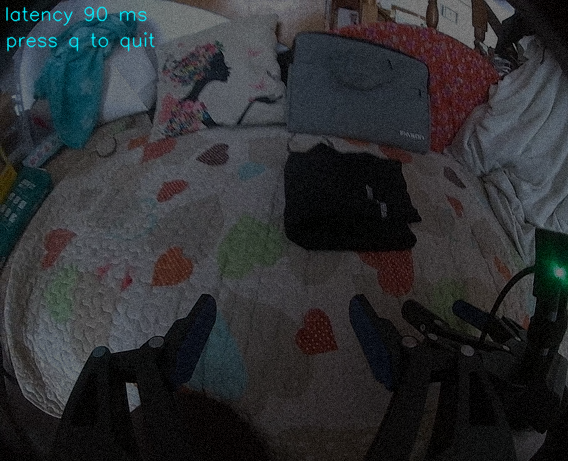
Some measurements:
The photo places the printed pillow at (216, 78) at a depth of 15.6 inches.
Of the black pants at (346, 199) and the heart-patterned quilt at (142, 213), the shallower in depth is the black pants.
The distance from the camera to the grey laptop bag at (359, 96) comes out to 16.5 inches.
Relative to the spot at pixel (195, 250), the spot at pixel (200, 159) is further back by 5.5 inches.
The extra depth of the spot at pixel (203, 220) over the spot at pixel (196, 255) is 1.7 inches.
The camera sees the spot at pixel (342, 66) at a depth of 15.2 inches.
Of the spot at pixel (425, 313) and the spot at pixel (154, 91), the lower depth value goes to the spot at pixel (425, 313).
